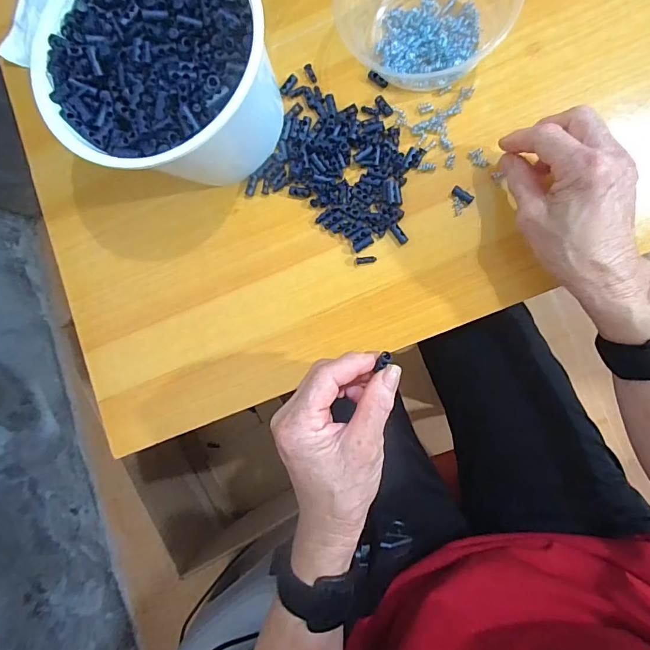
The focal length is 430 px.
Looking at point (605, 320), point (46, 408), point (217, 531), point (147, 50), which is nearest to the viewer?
point (605, 320)

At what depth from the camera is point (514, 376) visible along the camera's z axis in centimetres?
37.2

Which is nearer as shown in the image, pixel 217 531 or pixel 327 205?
pixel 327 205

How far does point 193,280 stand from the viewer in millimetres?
403

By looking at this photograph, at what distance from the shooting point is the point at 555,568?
34.9 centimetres

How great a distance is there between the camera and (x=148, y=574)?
0.998 m

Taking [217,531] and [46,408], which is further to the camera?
[46,408]

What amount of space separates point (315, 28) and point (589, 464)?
18.17 inches

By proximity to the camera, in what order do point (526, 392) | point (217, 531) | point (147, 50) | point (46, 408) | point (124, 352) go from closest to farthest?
1. point (147, 50)
2. point (526, 392)
3. point (124, 352)
4. point (217, 531)
5. point (46, 408)

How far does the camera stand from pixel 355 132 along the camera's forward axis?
13.98 inches

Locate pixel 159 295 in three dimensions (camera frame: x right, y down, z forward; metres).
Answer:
(-0.150, -0.030, 0.407)

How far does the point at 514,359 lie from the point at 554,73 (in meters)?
0.242

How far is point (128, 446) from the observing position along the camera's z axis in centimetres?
41.1

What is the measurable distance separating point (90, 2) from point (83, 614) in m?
1.009

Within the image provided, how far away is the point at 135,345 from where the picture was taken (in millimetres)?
411

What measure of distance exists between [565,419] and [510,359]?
0.233ft

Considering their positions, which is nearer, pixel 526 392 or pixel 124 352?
pixel 526 392

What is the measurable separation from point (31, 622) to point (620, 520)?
0.931m

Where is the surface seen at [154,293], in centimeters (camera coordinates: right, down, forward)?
(-15.5, -3.2, 40.8)

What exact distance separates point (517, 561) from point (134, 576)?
90.0 centimetres

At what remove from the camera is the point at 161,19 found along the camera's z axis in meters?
0.309

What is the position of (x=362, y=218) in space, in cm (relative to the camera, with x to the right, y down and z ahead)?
(3.3, -9.2, 35.6)

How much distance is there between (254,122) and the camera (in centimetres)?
36.0
